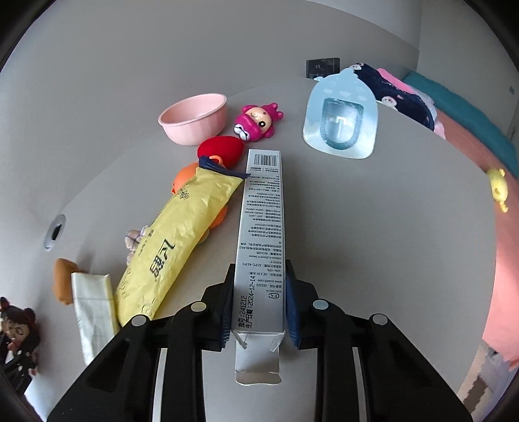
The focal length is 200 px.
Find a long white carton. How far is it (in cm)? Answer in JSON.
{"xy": [262, 240], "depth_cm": 11.3}
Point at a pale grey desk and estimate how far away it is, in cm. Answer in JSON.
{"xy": [389, 227], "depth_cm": 14.2}
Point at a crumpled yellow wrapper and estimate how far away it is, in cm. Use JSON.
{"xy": [177, 240], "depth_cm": 11.1}
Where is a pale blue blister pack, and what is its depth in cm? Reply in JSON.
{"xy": [341, 122], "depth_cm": 18.1}
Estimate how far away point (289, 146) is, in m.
0.210
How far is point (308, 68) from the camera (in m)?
0.385
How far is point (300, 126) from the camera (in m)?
0.234
